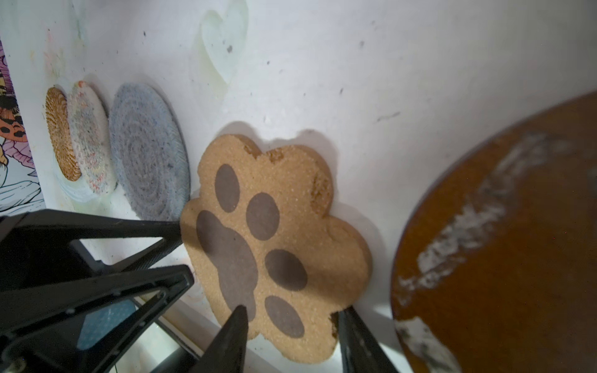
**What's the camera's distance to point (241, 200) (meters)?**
0.108 m

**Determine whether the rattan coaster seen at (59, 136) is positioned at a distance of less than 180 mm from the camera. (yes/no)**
no

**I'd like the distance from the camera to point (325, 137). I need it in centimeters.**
8.4 cm

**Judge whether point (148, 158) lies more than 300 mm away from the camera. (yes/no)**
no

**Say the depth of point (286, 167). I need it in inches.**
3.5 in

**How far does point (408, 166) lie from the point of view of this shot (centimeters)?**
7.1 cm

